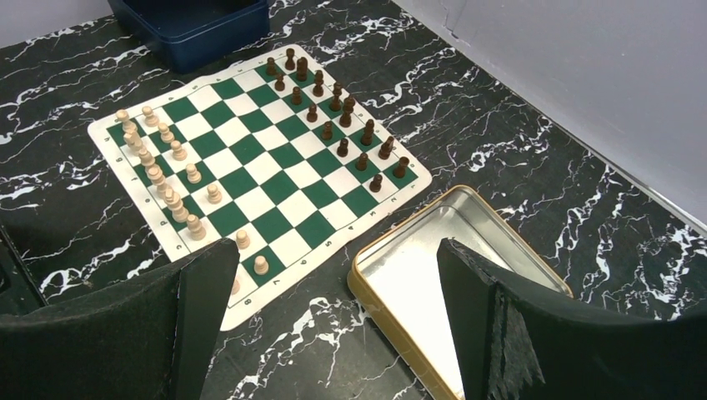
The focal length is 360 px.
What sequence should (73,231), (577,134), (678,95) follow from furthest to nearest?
(577,134)
(678,95)
(73,231)

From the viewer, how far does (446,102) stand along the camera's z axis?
1.940ft

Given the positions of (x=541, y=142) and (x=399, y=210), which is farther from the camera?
(x=541, y=142)

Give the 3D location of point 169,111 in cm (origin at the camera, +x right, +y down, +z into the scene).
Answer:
(-25.5, -12.8, 49.6)

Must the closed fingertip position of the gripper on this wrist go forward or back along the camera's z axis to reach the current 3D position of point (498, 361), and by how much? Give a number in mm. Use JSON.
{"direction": "back", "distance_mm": 60}

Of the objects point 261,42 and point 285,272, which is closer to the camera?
point 285,272

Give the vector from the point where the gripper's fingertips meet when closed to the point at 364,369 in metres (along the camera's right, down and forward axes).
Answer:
(0.019, 0.155, 0.225)

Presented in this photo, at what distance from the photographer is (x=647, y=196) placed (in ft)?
1.83

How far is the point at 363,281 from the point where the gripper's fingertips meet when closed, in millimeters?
227

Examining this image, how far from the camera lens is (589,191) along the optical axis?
54.3 cm

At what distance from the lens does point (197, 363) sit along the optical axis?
0.11 m

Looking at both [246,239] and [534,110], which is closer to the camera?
[246,239]

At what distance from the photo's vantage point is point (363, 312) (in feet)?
1.32

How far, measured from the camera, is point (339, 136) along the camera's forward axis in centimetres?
51.9

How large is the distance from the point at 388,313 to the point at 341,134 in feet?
0.89

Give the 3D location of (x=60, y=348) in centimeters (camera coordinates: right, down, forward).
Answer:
(-4.9, 2.4, 5.9)

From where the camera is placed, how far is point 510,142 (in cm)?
56.8

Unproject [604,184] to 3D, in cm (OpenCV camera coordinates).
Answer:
(38.8, -3.0, 55.6)

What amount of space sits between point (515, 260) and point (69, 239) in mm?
513

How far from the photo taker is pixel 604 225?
1.692 feet

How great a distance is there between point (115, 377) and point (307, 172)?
41.4cm

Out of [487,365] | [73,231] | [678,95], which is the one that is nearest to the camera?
[487,365]

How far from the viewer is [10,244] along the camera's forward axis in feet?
1.26

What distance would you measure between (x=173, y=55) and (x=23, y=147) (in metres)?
0.21

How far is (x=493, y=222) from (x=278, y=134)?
30.8 cm

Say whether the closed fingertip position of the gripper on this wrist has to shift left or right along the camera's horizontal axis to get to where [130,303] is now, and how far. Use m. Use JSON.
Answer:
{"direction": "left", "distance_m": 0.041}

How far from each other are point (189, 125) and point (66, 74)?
197 millimetres
